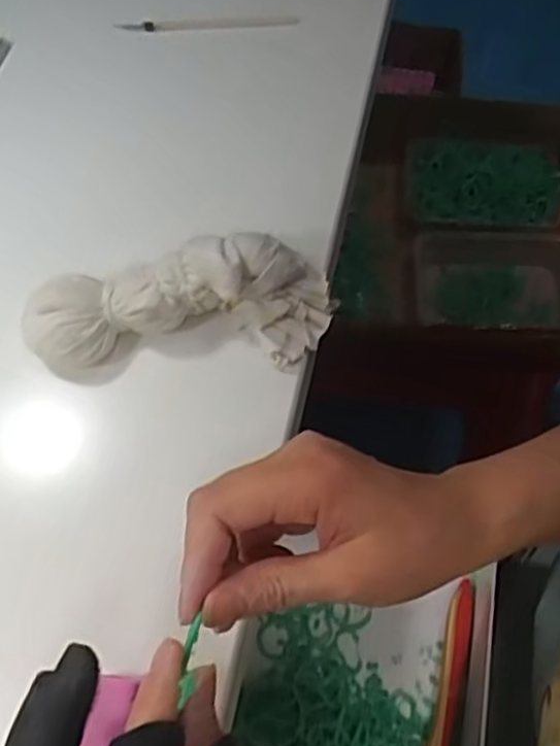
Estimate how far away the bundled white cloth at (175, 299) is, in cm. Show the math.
Opposite edges: (24, 309), (334, 303)
Real size ~ 16.5 cm
Size in pixels = sqrt((334 - 24)**2 + (309 - 303)**2) = 310 px
Focal length ~ 720 px
Distance = focal length * real size / size in pixels = 720 * 16.5 / 310 = 38.3 cm
